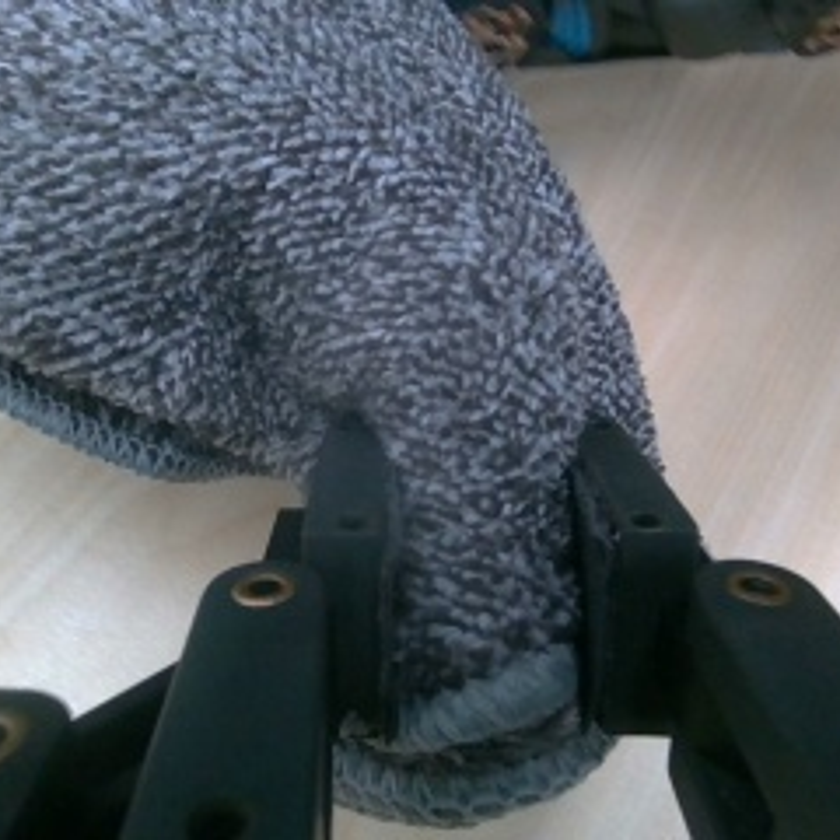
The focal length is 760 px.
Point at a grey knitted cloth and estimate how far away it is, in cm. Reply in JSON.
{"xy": [197, 215], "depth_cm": 9.2}
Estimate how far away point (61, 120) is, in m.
0.092
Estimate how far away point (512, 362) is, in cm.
9.0
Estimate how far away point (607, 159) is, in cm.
21.0
